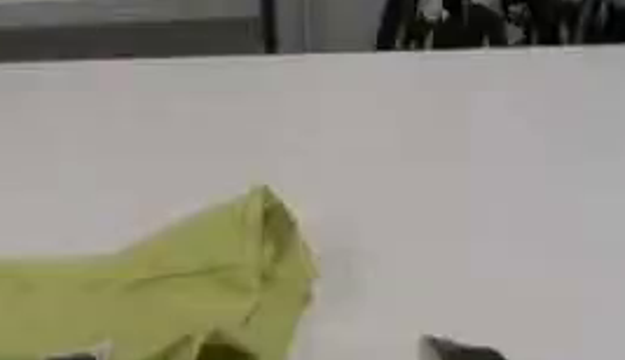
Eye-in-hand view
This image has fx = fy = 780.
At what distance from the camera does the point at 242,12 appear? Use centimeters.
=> Around 105.1 cm
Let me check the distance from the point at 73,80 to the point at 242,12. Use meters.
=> Around 0.481 m
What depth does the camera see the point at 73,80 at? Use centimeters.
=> Around 60.2 cm
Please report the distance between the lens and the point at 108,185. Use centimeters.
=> Around 44.8 cm
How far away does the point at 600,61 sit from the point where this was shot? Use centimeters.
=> Around 58.8 cm
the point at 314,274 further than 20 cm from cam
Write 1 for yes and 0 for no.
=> 1
